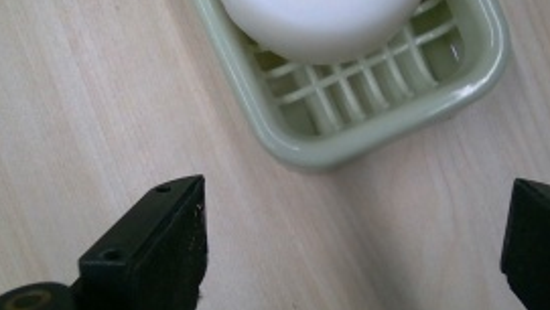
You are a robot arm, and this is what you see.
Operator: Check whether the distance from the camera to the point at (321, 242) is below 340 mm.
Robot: Yes.
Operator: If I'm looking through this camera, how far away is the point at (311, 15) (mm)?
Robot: Around 115 mm.
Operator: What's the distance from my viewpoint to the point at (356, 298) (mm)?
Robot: About 163 mm.
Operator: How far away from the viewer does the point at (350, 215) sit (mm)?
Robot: Somewhere near 165 mm.
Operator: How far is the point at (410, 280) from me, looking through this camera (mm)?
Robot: Approximately 161 mm.
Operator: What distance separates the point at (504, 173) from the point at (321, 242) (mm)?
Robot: Looks like 74 mm.
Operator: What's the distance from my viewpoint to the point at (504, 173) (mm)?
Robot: The depth is 159 mm.
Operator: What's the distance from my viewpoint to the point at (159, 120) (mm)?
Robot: 175 mm.
